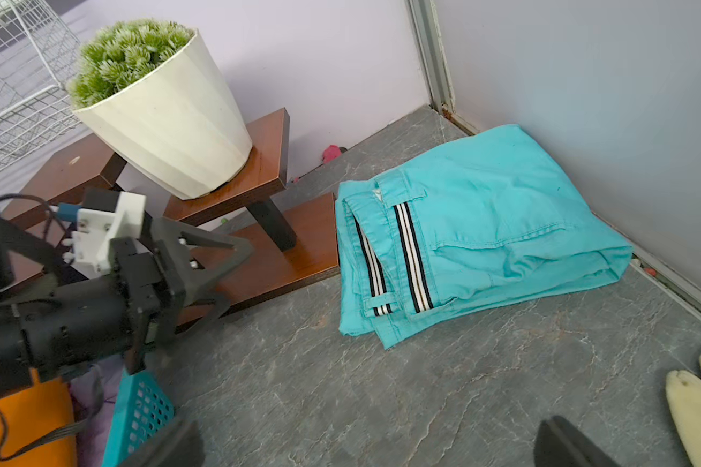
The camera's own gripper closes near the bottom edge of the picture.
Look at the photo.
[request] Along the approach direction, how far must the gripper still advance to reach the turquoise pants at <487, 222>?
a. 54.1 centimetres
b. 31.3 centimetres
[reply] b. 31.3 centimetres
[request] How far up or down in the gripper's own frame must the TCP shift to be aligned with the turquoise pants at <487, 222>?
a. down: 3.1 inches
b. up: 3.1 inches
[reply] a. down: 3.1 inches
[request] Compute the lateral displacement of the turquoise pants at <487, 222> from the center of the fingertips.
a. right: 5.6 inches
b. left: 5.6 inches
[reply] a. right: 5.6 inches
